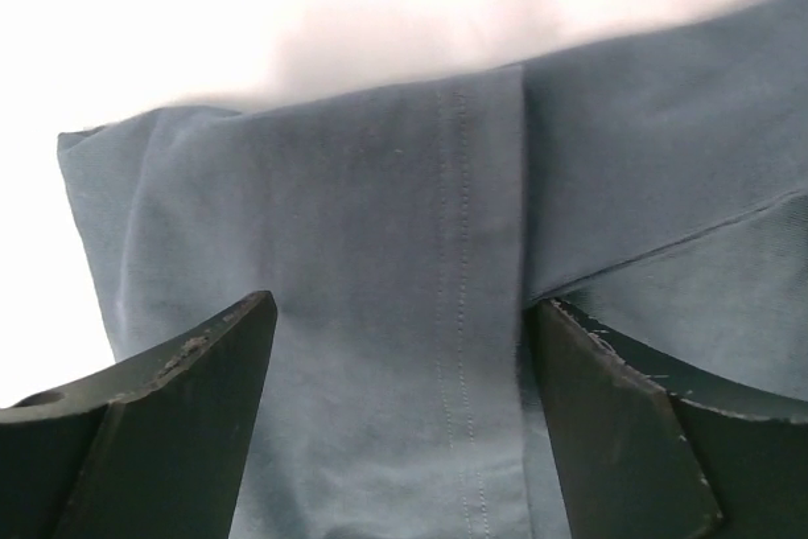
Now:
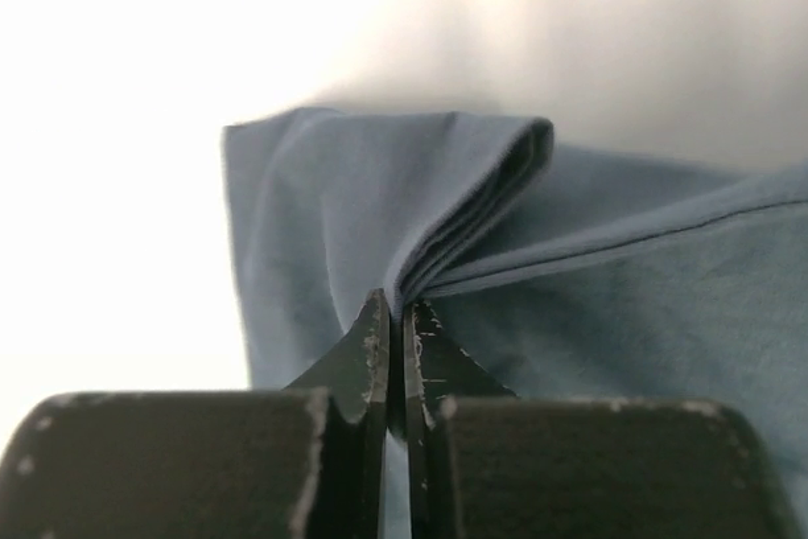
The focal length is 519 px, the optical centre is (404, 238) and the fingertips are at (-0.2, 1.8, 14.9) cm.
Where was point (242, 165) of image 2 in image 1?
[93, 183]
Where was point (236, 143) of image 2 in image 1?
[78, 156]
